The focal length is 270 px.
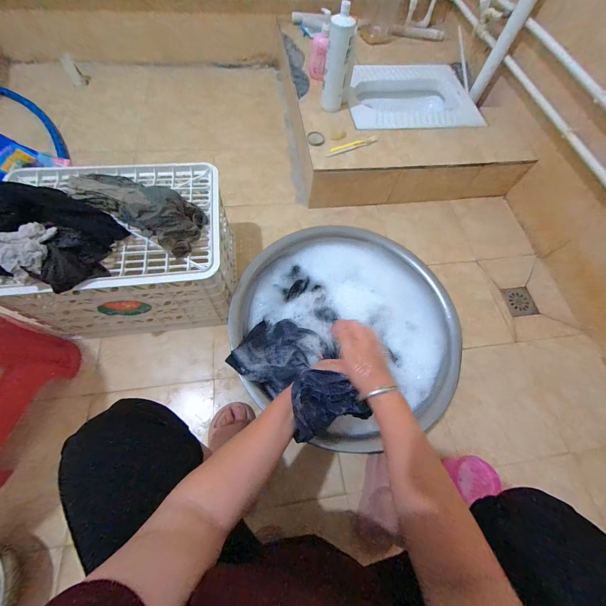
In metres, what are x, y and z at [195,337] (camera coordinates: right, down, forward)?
(-0.311, 0.100, 0.770)

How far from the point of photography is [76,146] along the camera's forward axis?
98.6 cm

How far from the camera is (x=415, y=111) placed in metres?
1.059

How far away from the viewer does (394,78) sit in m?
1.165

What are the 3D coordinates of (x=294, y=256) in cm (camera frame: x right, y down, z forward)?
(-2.4, -12.9, 73.5)

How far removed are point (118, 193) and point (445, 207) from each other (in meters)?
1.125

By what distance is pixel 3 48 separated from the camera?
1033 mm

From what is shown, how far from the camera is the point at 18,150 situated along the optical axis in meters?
0.949

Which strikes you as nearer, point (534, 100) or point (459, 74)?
point (534, 100)

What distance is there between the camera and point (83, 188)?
1.823 feet

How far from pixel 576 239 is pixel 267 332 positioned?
1081 mm

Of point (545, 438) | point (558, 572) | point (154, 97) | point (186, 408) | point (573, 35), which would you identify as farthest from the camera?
point (154, 97)

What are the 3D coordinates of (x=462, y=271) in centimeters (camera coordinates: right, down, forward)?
(58.0, -11.4, 96.9)

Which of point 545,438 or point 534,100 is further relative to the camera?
point 534,100

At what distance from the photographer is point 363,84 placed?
1.143 metres

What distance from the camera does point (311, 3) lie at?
1266 mm

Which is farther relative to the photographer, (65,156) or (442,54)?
(442,54)

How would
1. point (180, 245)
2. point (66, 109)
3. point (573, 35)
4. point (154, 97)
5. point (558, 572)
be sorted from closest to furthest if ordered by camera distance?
point (558, 572) → point (180, 245) → point (573, 35) → point (66, 109) → point (154, 97)

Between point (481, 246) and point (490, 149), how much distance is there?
1.134ft

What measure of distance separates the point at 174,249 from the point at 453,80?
1377mm

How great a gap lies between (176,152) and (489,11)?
1.373 metres

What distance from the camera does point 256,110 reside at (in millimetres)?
1260

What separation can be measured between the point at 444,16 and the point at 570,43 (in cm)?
75.3
